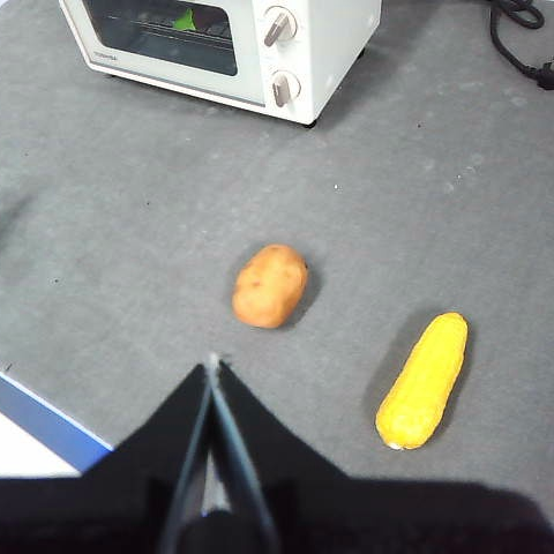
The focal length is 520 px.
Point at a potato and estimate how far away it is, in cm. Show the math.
Location: (270, 285)
Edge pixels: (246, 323), (292, 249)
Size in pixels = sqrt((292 - 246)^2 + (323 - 249)^2) = 87 px
True size ≈ 8.6 cm
Distance from the camera = focal length * true size / size in pixels = 520 * 8.6 / 87 = 51.4 cm
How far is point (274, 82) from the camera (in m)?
0.584
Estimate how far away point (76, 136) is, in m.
0.726
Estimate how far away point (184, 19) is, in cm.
60.2
